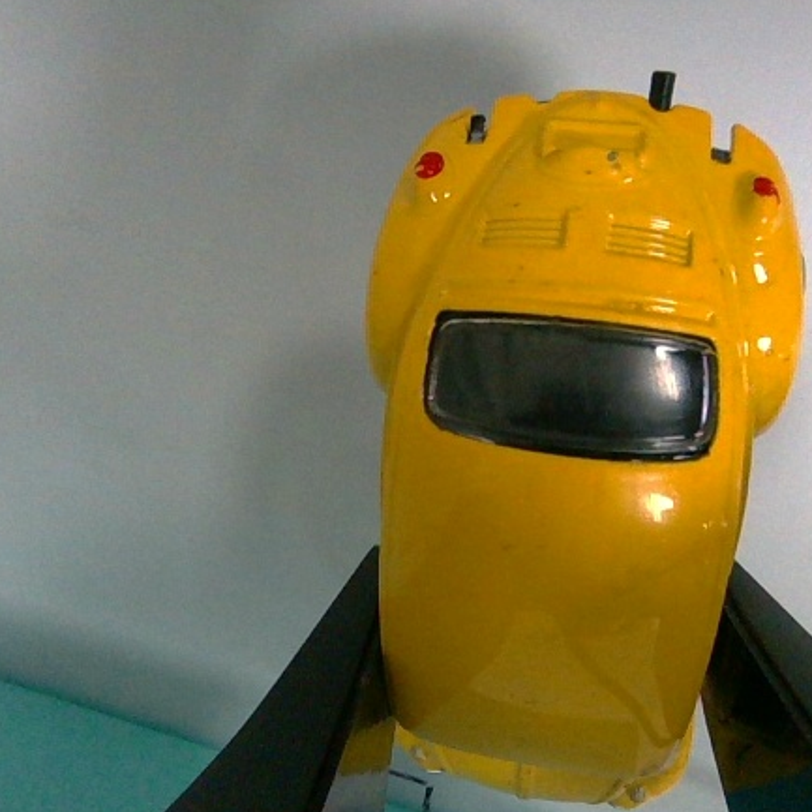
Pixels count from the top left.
Next: overall length of the toy at x=567, y=479. No need to be exact. Answer in a sentence. I make the toy at x=567, y=479 about 8 centimeters.
